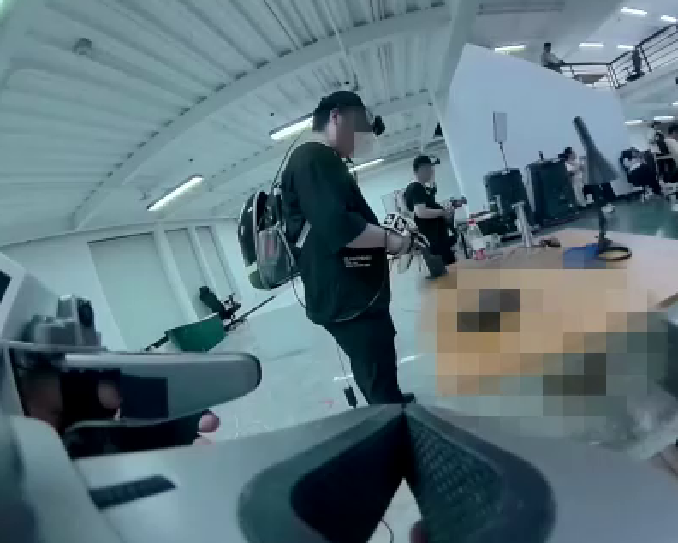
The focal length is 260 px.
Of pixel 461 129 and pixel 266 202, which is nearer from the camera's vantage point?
pixel 266 202

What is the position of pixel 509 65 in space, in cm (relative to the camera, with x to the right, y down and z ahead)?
(268.6, -362.3, 310.7)

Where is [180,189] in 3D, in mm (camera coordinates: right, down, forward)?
(-2436, -1217, 3733)

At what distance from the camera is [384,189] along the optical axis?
5.042 metres

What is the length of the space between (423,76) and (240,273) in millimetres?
4755

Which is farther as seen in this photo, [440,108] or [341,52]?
[440,108]

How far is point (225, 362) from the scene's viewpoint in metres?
0.133

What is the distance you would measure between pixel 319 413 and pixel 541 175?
13.852 ft

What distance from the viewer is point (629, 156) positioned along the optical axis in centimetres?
262.6

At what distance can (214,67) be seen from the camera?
201.7 cm

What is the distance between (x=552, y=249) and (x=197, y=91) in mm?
3227

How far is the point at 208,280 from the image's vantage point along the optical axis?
17.306 ft

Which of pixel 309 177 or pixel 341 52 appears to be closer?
pixel 309 177

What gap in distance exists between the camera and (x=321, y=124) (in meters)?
0.962

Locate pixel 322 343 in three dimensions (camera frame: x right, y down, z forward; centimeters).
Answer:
(-20.4, 83.0, 298.8)

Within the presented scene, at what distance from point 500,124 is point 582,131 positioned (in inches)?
115.00

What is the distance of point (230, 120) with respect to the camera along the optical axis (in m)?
2.966

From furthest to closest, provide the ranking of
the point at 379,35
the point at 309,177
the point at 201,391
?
1. the point at 379,35
2. the point at 309,177
3. the point at 201,391

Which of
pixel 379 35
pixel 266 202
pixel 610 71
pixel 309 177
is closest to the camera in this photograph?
pixel 309 177

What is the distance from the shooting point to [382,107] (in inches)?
142.94

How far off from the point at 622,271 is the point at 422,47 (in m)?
3.164

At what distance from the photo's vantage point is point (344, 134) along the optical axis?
0.939 metres

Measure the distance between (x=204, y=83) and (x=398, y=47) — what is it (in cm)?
202.8
